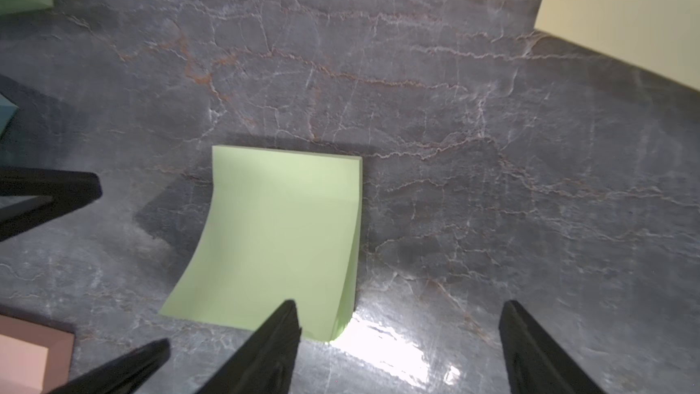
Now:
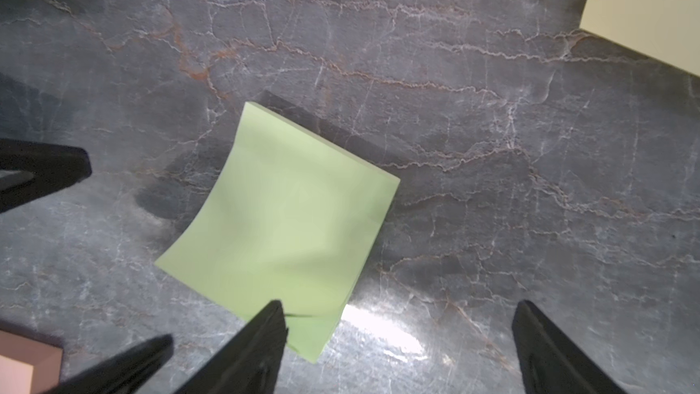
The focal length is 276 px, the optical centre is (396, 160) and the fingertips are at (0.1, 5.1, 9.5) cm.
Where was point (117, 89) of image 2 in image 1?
[129, 94]
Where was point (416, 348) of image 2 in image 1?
[400, 323]
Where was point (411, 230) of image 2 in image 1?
[394, 213]
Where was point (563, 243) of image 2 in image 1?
[531, 222]
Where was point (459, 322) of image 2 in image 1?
[439, 297]
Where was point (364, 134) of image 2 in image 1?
[350, 128]
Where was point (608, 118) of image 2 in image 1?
[567, 108]
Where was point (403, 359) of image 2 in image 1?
[388, 334]
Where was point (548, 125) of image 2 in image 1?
[514, 115]
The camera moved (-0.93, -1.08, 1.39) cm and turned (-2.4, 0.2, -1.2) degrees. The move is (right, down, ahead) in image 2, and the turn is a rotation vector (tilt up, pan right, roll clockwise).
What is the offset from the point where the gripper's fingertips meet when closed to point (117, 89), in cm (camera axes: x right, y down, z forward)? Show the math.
Same point in image 1: (129, 94)
Lens distortion: small
Corrected for the turn = (129, 94) rotated by (2.4, -0.2, 1.2) degrees = (126, 76)
Disparity in y = 76 - 89 = -13 px
Pixels from centre = 76 - 160 = -84 px
Depth = (focal length * move down - pixels from centre * move ahead) / disparity = (276 * (-1.08) - (-84) * 1.39) / (-13) = (-298.08 - (-116.76)) / (-13) = -181.32 / (-13) = 13.9 cm
Right of the camera ≈ -14.2 cm
Down from the camera ≈ -3.3 cm
Offset = (right, down, depth) - fingertips = (-14.2, -3.3, 13.9) - (0.1, 5.1, 9.5) = (-14.3, -8.4, 4.4) cm
Between the fingers? no
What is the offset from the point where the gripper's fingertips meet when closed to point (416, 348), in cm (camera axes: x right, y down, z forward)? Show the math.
Same point in image 1: (400, 323)
Lens distortion: small
Corrected for the turn = (400, 323) rotated by (2.4, -0.2, 1.2) degrees = (396, 308)
Disparity in y = 308 - 348 = -40 px
Pixels from centre = 308 - 160 = 148 px
Depth = (focal length * move down - pixels from centre * move ahead) / disparity = (276 * (-1.08) - 148 * 1.39) / (-40) = (-298.08 - 205.72) / (-40) = -503.8 / (-40) = 12.6 cm
Right of the camera ≈ 0.9 cm
Down from the camera ≈ 8.1 cm
Offset = (right, down, depth) - fingertips = (0.9, 8.1, 12.6) - (0.1, 5.1, 9.5) = (0.8, 3.0, 3.1) cm
Between the fingers? no
